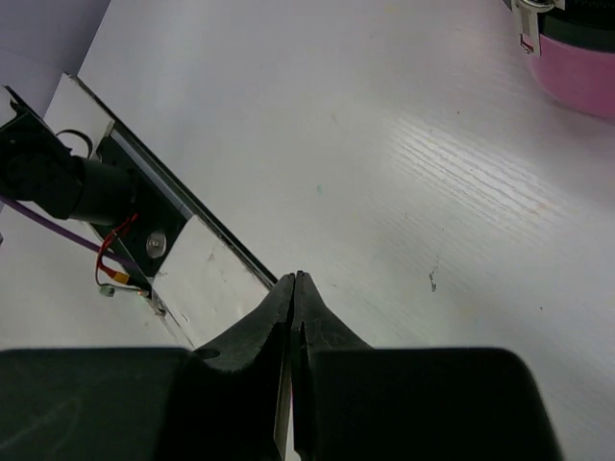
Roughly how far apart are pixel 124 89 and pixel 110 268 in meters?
0.211

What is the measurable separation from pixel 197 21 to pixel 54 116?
298mm

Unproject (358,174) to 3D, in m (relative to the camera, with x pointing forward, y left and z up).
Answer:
(0.264, -0.034, 0.041)

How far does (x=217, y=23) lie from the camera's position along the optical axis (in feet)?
1.223

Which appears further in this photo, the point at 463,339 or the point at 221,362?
the point at 463,339

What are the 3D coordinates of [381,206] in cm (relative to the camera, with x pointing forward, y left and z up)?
(25.2, -4.8, 1.8)

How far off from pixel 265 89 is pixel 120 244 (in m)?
0.222

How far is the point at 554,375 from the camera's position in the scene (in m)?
0.188

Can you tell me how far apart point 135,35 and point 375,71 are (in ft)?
1.123

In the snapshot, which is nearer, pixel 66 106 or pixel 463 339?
pixel 463 339

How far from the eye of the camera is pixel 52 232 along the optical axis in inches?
19.58

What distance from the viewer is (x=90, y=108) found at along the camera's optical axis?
48.6 cm

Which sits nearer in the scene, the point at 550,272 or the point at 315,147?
the point at 550,272

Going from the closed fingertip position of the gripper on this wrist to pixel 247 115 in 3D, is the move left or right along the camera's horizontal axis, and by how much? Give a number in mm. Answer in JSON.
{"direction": "left", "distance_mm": 49}

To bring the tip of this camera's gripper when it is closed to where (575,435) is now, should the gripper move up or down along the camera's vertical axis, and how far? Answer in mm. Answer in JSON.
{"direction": "down", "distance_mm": 78}

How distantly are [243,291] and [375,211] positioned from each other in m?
0.124

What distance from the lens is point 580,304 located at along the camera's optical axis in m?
0.187

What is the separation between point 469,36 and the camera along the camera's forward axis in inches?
9.30

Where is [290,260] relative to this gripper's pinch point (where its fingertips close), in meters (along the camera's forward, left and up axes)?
(0.134, 0.009, -0.001)

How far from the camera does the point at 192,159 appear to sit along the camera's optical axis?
358 millimetres

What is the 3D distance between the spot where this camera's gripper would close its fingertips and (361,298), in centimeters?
11.1

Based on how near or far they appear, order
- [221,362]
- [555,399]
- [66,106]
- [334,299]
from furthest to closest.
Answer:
[66,106], [334,299], [555,399], [221,362]

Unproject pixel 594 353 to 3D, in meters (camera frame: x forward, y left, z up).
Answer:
(0.181, -0.137, -0.058)

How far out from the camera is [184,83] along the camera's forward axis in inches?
15.21

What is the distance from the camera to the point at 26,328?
0.494m

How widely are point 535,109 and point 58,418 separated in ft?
0.811

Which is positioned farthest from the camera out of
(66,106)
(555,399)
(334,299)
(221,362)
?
(66,106)
